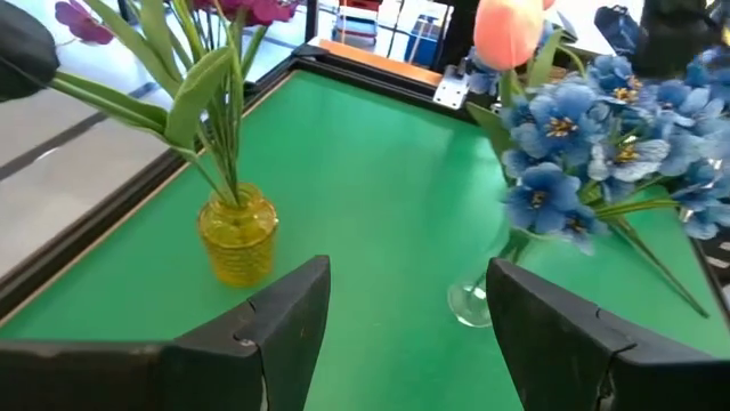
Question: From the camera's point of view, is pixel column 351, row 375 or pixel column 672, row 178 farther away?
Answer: pixel column 351, row 375

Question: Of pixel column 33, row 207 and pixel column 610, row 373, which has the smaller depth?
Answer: pixel column 610, row 373

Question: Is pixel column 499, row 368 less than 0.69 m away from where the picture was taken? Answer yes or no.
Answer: yes

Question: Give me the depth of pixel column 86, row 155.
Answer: 1.693 m

